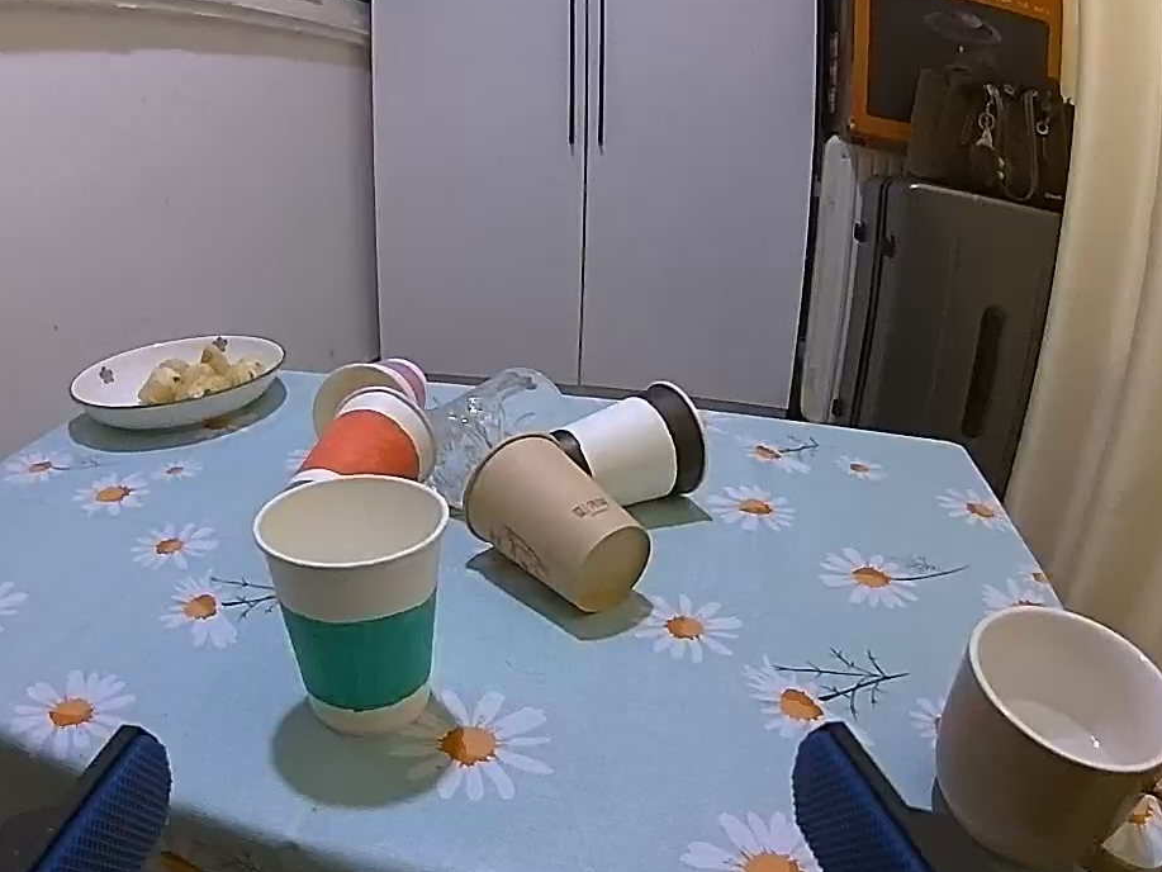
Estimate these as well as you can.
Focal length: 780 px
- How wide is the teal-sleeved paper cup, so I know how far to open the claw (cm)? Round it. Write numbers in words.
- six centimetres
- What's the distance to the beige mug seen at (1072, 706) from the camera position (cm)? Round it. Write numbers in words.
- twenty-six centimetres
- Estimate the actual length of the teal-sleeved paper cup. Give it in cm. Round it. Write numbers in words.
- eleven centimetres
- Work out how far the beige mug seen at (1072, 706) is from the teal-sleeved paper cup seen at (361, 649). Give it in cm. Round it. Write numbers in words.
- thirty-one centimetres
